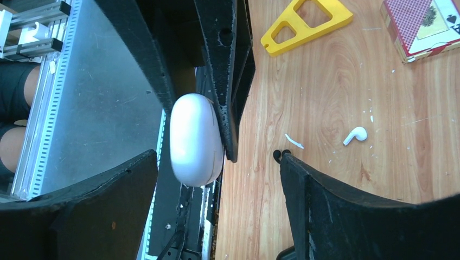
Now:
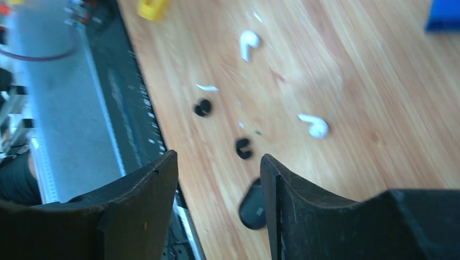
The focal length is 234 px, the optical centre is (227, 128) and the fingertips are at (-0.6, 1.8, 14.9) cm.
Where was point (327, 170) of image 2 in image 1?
out of view
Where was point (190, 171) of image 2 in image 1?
[237, 198]
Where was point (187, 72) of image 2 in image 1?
[280, 117]
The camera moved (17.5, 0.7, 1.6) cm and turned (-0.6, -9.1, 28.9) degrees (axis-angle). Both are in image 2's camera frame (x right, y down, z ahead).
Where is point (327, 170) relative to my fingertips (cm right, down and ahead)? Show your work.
Match in image 1: out of view, so can't triangulate
Depth by eye ≈ 23.3 cm
Right of the camera = (x - centre x) × depth / focal length = (327 - 227) × 23.3 / 234 = 10.0 cm
Down from the camera = (y - centre y) × depth / focal length = (170 - 128) × 23.3 / 234 = 4.2 cm
From the fingertips = (right, down, depth) - fingertips = (10.0, 4.2, 23.3) - (-0.6, 1.8, 14.9) = (10.6, 2.4, 8.4) cm
Between the fingers? no
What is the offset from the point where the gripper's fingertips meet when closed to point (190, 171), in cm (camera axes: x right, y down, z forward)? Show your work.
Match in image 1: (237, 198)
Lens distortion: small
With the camera's turn undone = (237, 198) rotated by (0.6, 9.1, -28.9) degrees = (306, 174)
Shift in x = 306 - 190 = 116 px
Pixels from centre = 306 - 227 = 79 px
Depth = (focal length × move right - pixels from centre × move ahead) / shift = (234 × 17.5 - 79 × 1.6) / 116 = (4095 - 126.4) / 116 = 3968.6 / 116 = 34.2 cm
Right of the camera = (x - centre x) × depth / focal length = (190 - 227) × 34.2 / 234 = -5.4 cm
Down from the camera = (y - centre y) × depth / focal length = (171 - 128) × 34.2 / 234 = 6.3 cm
From the fingertips = (right, down, depth) - fingertips = (-5.4, 6.3, 34.2) - (-0.6, 1.8, 14.9) = (-4.8, 4.5, 19.3) cm
Between the fingers? no
